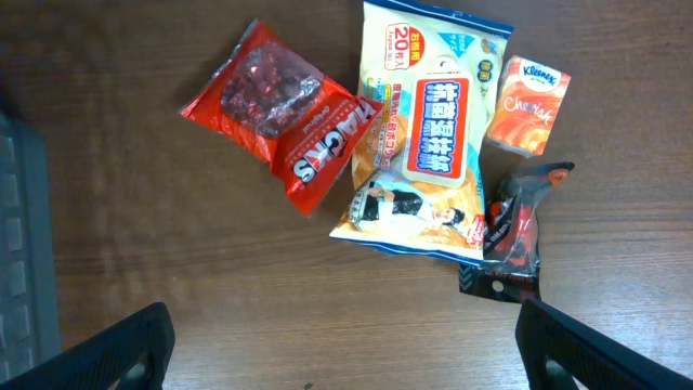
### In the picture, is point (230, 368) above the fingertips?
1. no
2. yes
1

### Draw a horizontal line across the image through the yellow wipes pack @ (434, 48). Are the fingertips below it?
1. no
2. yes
2

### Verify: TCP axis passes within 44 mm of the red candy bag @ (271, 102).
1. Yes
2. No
2

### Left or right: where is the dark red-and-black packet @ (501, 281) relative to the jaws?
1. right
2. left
1

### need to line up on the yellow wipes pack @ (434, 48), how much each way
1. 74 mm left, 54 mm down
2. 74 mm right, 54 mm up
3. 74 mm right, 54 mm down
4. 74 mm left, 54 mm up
2

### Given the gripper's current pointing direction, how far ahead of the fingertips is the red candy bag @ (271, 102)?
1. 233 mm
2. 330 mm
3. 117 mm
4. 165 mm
1

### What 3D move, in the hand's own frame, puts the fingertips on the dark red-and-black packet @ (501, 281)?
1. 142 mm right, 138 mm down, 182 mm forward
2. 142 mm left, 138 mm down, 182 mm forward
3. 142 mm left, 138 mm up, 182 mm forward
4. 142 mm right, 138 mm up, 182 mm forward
1

